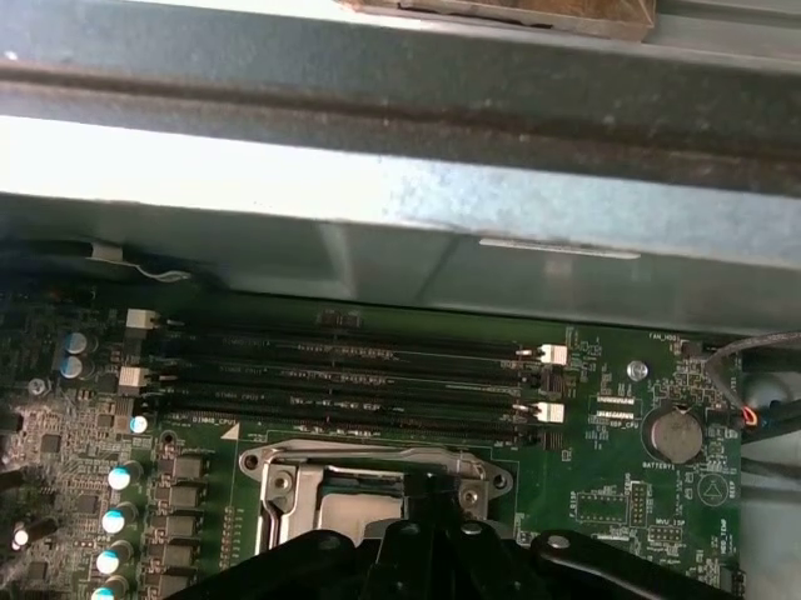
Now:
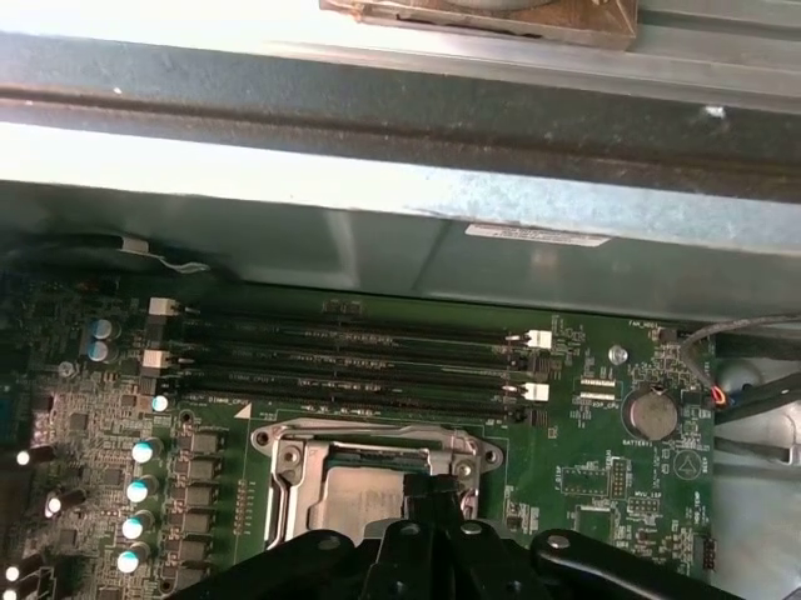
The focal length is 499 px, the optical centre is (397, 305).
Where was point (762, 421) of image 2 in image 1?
[792, 441]
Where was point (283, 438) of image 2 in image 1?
[274, 461]
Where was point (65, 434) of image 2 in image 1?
[36, 457]
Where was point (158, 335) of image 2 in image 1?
[136, 350]
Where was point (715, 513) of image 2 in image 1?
[742, 541]
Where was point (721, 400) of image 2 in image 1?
[752, 421]
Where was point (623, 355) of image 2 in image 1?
[643, 371]
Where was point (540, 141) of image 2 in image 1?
[595, 128]
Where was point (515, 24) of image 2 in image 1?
[523, 13]
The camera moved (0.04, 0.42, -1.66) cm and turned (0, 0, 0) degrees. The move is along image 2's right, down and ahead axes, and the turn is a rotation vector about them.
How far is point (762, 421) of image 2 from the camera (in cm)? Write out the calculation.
Match in image 1: (792, 441)
Lens distortion: small
Without the rotation = (792, 441) rotated by (0, 0, 0) degrees = (792, 441)
Shift in x = 792 - 762 = 30 px
Pixels from centre = 792 - 397 = 395 px
Depth = (focal length × move right - pixels from centre × move ahead) / shift = (499 × 0.04 - 395 × (-1.66)) / 30 = (19.96 - (-655.7)) / 30 = 675.66 / 30 = 22.5 cm
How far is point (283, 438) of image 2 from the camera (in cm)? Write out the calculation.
Match in image 1: (274, 461)
Lens distortion: small
Without the rotation = (274, 461) rotated by (0, 0, 0) degrees = (274, 461)
Shift in y = 461 - 438 = 23 px
Pixels from centre = 461 - 305 = 156 px
Depth = (focal length × move down - pixels from centre × move ahead) / shift = (499 × 0.42 - 156 × (-1.66)) / 23 = (209.58 - (-258.96)) / 23 = 468.54 / 23 = 20.4 cm
